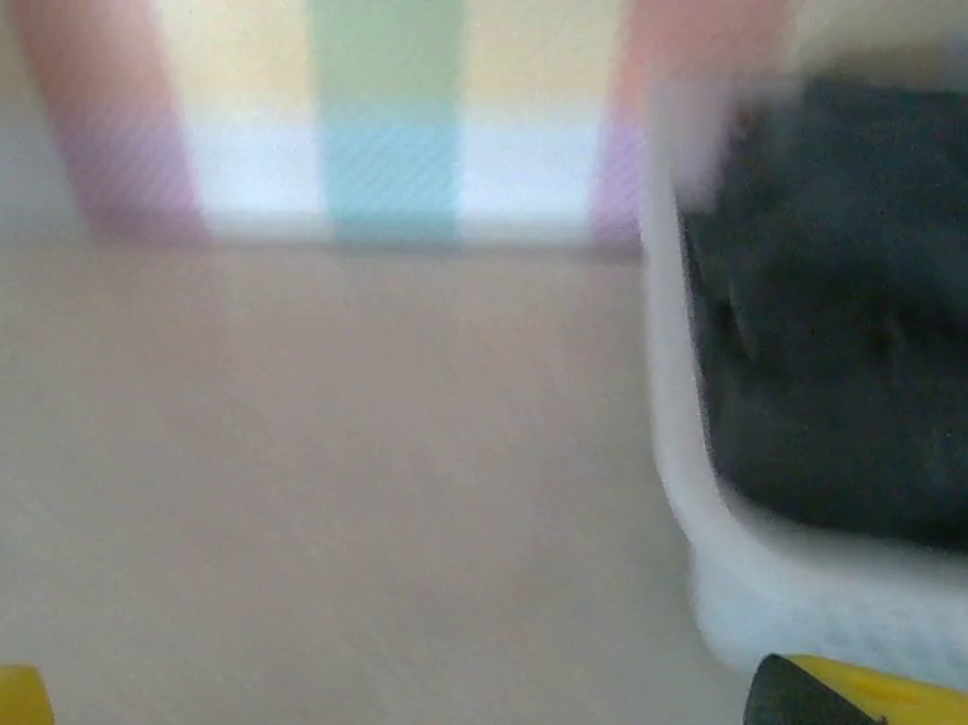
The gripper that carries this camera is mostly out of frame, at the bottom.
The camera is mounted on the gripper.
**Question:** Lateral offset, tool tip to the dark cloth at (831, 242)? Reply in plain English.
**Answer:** Roughly 177 mm right for the dark cloth at (831, 242).

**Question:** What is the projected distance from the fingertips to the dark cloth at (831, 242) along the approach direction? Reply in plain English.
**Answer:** Roughly 220 mm ahead of the tips.

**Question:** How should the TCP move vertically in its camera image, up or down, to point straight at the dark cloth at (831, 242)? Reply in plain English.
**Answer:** Should be up.

